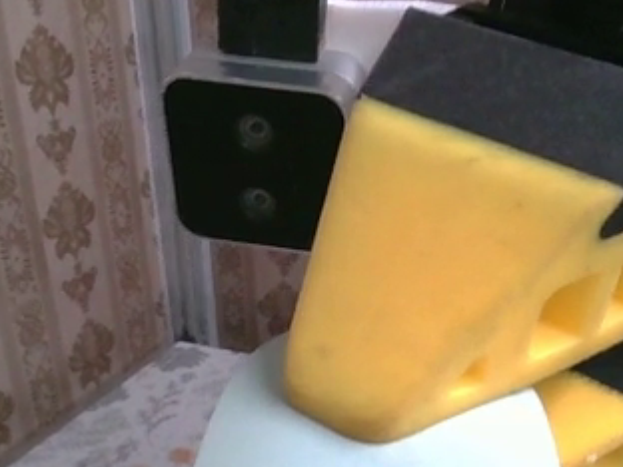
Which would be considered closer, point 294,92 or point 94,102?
point 294,92

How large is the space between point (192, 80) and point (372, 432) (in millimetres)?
99

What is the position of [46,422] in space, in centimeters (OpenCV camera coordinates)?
(-24.8, 17.7, 72.9)

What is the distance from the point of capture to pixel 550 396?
4.84 inches

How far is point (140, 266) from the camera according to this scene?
0.841 metres

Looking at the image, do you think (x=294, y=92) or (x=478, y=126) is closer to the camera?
(x=478, y=126)

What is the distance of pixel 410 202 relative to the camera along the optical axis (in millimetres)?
86

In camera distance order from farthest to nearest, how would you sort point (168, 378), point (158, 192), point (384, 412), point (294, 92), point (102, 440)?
1. point (158, 192)
2. point (168, 378)
3. point (102, 440)
4. point (294, 92)
5. point (384, 412)

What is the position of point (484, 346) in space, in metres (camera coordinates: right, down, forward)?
(0.019, 0.012, 0.082)

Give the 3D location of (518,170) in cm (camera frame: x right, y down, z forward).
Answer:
(2.2, -0.7, 8.3)

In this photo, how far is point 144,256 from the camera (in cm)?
84.6

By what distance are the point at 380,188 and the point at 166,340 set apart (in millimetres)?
834

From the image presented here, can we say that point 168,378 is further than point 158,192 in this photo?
No

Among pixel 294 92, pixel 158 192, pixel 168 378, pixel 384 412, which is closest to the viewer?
pixel 384 412

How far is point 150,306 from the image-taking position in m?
0.862

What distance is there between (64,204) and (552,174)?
2.284 ft

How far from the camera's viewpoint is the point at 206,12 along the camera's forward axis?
31.39 inches

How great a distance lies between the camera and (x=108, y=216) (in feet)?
2.582

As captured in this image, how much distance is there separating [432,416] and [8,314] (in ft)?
2.156

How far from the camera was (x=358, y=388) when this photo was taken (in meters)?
0.084

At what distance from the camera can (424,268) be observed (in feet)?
0.276

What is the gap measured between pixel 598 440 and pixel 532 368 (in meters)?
0.033

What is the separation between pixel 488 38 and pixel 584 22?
3.3 cm
